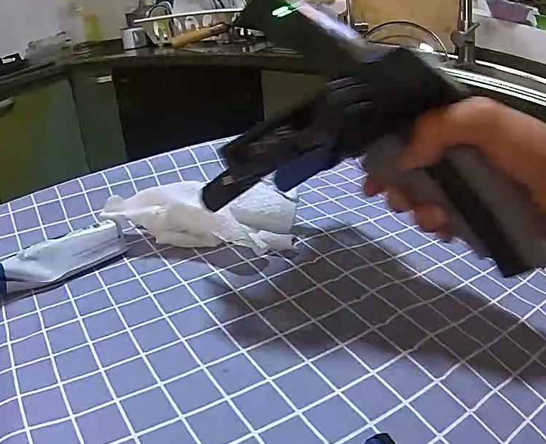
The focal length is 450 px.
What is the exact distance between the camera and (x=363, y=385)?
9.11 inches

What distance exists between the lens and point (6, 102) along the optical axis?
4.358 ft

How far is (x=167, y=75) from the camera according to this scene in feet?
4.065

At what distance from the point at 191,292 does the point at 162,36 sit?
1.427 meters

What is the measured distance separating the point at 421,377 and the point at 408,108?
147mm

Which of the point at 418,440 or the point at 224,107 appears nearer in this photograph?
the point at 418,440

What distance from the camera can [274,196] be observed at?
1.219 feet

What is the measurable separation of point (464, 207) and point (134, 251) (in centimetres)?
25.8

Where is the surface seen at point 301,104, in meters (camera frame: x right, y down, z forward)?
(0.017, -0.061, 0.226)

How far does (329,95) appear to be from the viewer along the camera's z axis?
22.0 centimetres

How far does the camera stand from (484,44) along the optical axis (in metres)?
1.172

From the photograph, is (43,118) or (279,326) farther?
(43,118)

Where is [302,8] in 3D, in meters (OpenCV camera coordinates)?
(0.023, -0.122, 0.234)

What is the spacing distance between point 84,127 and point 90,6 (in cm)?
82.0

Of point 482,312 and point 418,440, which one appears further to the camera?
point 482,312

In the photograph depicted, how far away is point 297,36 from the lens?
0.774 ft

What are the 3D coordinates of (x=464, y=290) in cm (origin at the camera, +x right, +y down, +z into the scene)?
(14.7, 4.3, 31.4)

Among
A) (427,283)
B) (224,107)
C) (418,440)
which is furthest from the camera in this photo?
(224,107)

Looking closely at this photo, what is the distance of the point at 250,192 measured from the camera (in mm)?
372

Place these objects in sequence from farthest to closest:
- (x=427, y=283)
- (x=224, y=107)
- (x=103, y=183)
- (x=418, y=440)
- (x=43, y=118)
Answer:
1. (x=43, y=118)
2. (x=224, y=107)
3. (x=103, y=183)
4. (x=427, y=283)
5. (x=418, y=440)

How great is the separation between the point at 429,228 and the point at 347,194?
221mm

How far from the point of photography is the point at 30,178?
4.822ft

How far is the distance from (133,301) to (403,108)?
8.49 inches
